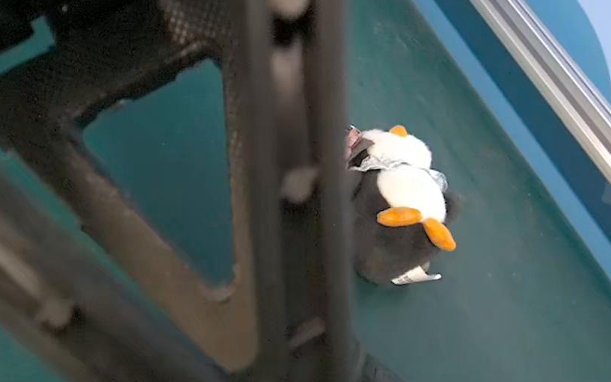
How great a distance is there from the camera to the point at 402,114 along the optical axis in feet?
1.927

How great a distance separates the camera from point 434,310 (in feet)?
1.403

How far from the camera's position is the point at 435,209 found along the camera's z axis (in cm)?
38.6

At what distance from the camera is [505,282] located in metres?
0.500

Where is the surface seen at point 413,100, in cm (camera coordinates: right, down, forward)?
(11.1, -9.0, 61.7)

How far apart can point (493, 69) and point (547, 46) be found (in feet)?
0.247

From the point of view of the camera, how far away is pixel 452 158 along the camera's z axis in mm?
585

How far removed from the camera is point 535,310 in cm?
49.8

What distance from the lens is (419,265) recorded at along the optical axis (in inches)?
15.36

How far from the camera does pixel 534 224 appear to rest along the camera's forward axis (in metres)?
0.589

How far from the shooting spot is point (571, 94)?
0.601 metres

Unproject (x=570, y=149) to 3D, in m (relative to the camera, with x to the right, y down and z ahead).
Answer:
(0.276, -0.036, 0.626)

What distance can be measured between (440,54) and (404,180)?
1.249ft

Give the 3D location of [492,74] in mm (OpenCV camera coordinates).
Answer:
(215, -125, 693)
